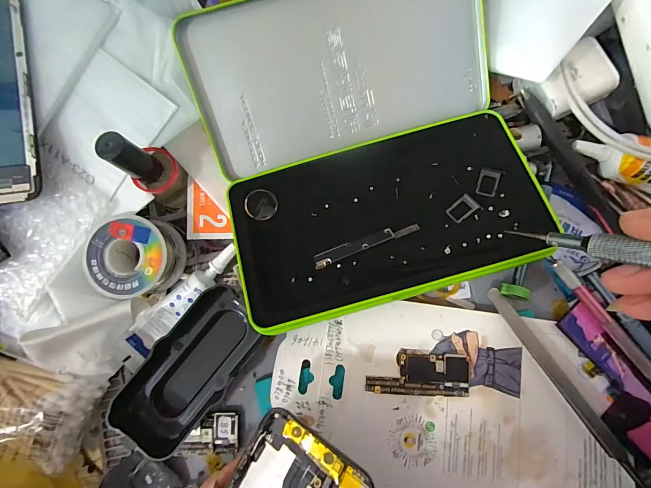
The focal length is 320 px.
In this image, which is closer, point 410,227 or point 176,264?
point 410,227

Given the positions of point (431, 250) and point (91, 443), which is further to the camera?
point (91, 443)

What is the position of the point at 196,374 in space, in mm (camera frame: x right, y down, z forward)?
(-95, 96, 234)

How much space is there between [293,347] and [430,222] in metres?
0.123

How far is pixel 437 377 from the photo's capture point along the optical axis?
0.211 metres

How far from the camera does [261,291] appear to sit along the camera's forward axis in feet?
0.620

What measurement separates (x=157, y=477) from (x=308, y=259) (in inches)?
7.15

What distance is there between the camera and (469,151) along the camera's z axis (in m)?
0.213

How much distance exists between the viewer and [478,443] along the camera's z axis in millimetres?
206

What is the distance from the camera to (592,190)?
8.57 inches

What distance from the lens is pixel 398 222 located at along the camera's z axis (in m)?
0.202

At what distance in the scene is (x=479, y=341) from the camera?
0.714 feet

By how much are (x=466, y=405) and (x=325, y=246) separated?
5.55 inches

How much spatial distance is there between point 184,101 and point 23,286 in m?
0.160

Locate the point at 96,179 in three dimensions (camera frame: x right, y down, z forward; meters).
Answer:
(-0.154, -0.043, 0.214)

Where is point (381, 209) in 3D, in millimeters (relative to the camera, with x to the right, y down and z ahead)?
(36, -22, 206)

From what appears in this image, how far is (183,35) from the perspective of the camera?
0.198m

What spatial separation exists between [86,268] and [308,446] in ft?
0.573

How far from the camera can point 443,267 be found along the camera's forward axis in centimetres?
19.1

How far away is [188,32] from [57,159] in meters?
0.120
